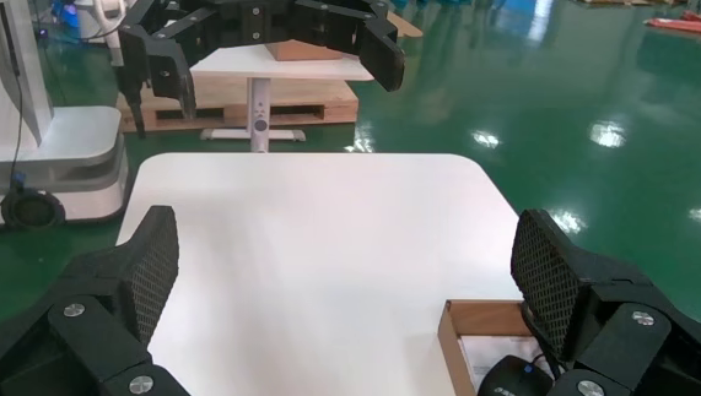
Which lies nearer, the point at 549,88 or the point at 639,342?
the point at 639,342

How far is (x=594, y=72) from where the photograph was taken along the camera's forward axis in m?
3.32

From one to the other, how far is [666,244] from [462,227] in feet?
5.27

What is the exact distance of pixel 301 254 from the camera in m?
0.70

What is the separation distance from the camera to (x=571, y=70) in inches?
131.23

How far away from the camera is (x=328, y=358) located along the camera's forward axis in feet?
1.84

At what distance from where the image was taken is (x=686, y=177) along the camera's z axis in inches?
94.46

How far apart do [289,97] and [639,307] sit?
7.724 feet

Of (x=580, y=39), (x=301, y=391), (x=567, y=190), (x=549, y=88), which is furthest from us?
(x=580, y=39)

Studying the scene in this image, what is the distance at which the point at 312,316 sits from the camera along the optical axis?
0.61 m

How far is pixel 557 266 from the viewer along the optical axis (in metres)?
0.13

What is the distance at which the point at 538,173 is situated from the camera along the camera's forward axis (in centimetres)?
236.9

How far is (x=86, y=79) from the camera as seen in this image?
112.11 inches

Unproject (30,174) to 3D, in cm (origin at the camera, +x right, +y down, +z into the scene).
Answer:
(-100.1, -7.3, 160.0)

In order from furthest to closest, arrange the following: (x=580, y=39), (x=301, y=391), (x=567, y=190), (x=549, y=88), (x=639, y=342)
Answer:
(x=580, y=39)
(x=549, y=88)
(x=567, y=190)
(x=301, y=391)
(x=639, y=342)

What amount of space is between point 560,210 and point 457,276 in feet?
5.39

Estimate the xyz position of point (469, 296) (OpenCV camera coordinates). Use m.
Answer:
(0.139, 0.116, 0.643)

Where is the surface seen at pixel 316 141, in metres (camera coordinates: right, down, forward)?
(-0.167, -0.267, 2.524)

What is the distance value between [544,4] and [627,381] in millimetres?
4995

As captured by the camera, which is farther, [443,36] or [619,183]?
[443,36]

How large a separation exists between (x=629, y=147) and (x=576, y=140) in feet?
0.76

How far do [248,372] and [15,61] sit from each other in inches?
49.02

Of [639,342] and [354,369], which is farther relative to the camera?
[354,369]
